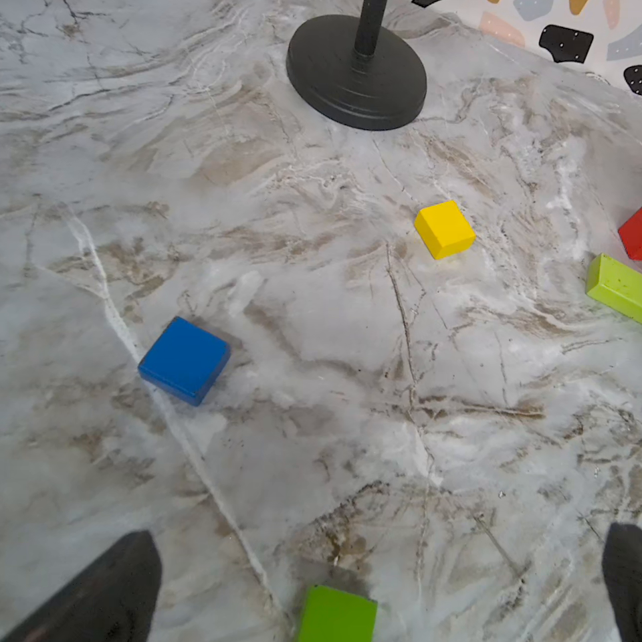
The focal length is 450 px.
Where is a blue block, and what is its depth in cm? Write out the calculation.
Position in the image: (185, 360)
Endpoints: (154, 343), (217, 377)
Size in the image = √((217 − 154)² + (377 − 343)²) = 72 px
True size ≈ 3.3 cm
Distance from the camera = focal length × true size ÷ size in the image = 450 × 3.3 ÷ 72 = 20.6 cm
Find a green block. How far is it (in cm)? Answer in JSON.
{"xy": [617, 285], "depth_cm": 32.1}
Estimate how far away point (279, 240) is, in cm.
27.9
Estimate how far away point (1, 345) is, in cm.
21.0
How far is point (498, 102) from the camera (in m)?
0.413
